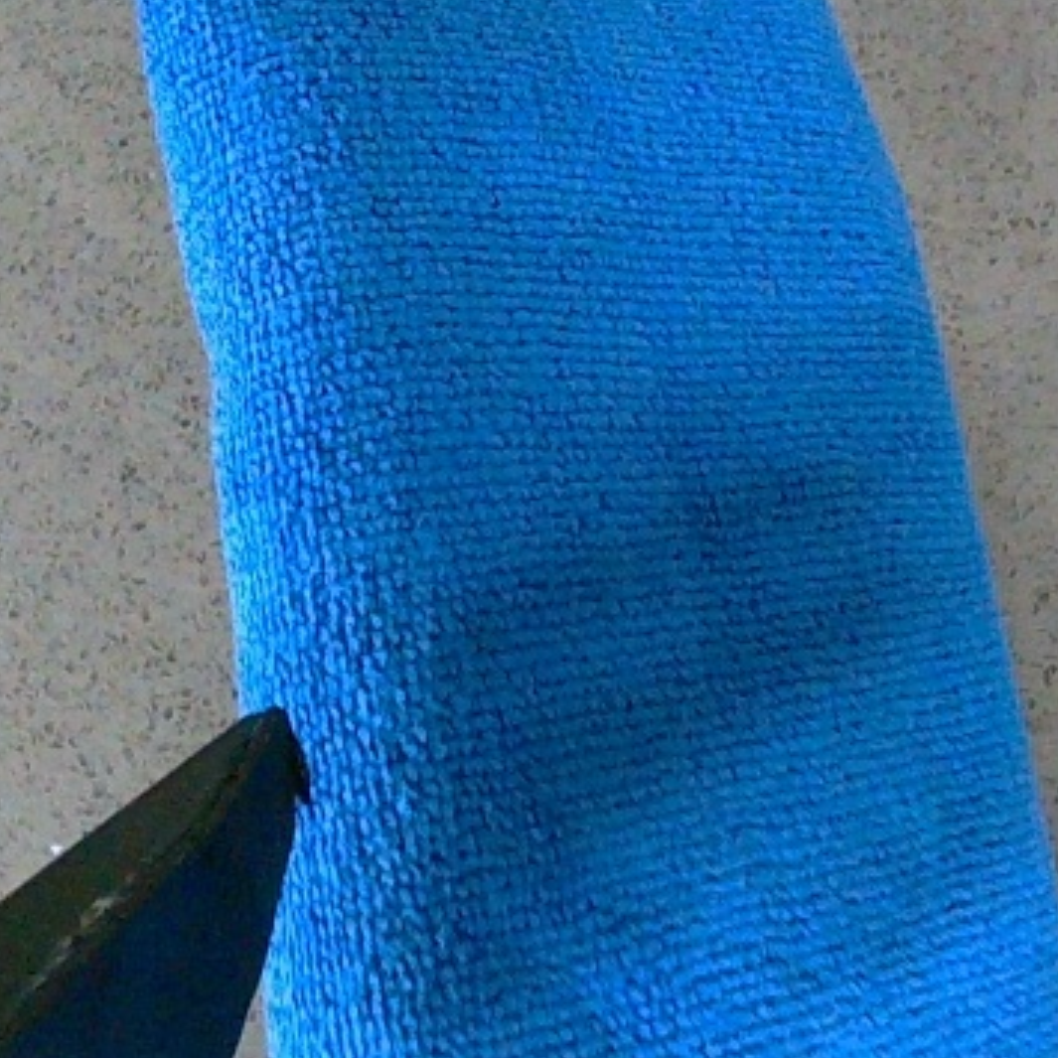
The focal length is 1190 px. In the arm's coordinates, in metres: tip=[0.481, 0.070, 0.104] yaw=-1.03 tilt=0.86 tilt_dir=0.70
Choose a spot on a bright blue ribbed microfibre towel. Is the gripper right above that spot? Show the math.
Bright blue ribbed microfibre towel: pixel (672, 904)
Going straight down, the gripper lands at: (781, 801)
Error right in the image ~ -0.012 m
Error up in the image ~ -0.012 m
Image right, in the arm's axes = (cos(yaw), sin(yaw)) = (cos(-1.03), sin(-1.03)) = (0.515, -0.857)
Image up, in the arm's axes = (-sin(yaw), cos(yaw)) = (0.857, 0.515)
Move = error right * image right + error up * image up = -0.012 * (0.515, -0.857) + (-0.012) * (0.857, 0.515) = (-0.016, 0.004) m
Target = tip + move = (0.481, 0.070) + (-0.016, 0.004) = (0.465, 0.074) m
Distance to move = sqrt((-0.016)**2 + 0.004**2) = 0.016 m
Lined up (within 0.02 m)? 0.016 < 0.02, so yes
